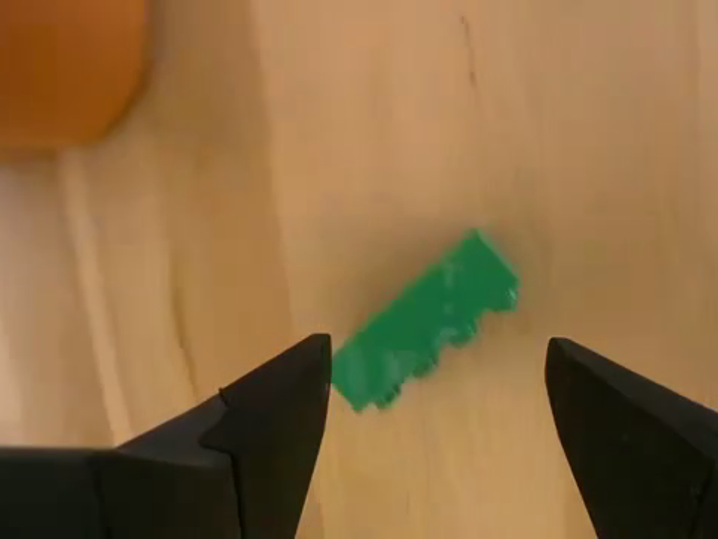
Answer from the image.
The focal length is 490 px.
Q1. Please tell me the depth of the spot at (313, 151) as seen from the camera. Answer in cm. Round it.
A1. About 20 centimetres.

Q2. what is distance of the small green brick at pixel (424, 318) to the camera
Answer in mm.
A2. About 158 millimetres.

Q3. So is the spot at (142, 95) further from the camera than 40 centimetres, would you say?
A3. No.

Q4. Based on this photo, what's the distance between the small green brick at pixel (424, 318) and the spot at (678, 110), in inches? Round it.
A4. About 4 inches.

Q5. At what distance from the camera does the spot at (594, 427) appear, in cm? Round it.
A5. About 8 centimetres.

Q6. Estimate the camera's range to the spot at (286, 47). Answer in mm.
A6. About 196 millimetres.

